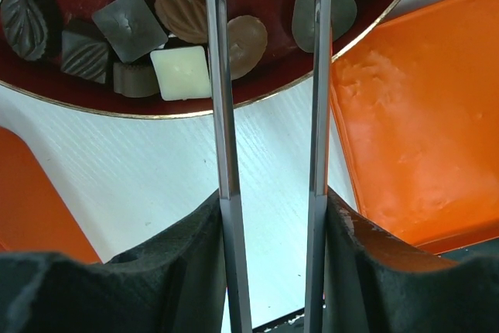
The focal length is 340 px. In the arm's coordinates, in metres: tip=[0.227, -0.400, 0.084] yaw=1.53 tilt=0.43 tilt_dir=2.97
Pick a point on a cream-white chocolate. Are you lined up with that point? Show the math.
Cream-white chocolate: at (179, 63)
Where the gripper would land: (268, 127)
Error right in the image ≈ -0.046 m
Error up in the image ≈ 0.046 m
Image right, in the arm's axes = (cos(yaw), sin(yaw)) = (cos(1.53), sin(1.53)) = (0.041, 0.999)
Image up, in the arm's axes = (-sin(yaw), cos(yaw)) = (-0.999, 0.041)
Move = error right × image right + error up × image up = -0.046 × (0.041, 0.999) + 0.046 × (-0.999, 0.041) = (-0.048, -0.044) m
Target = tip + move = (0.227, -0.400) + (-0.048, -0.044) = (0.179, -0.444) m
Length of the move = √((-0.048)² + (-0.044)²) = 0.065 m
Lined up (within 0.02 m)? 0.065 ≥ 0.02, so no
